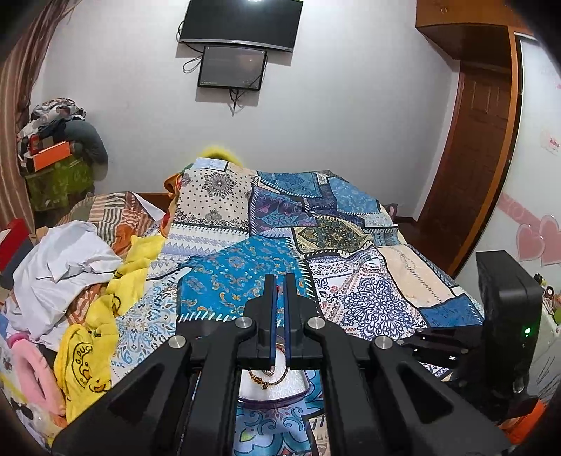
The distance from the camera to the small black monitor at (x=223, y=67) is one hundred one centimetres.
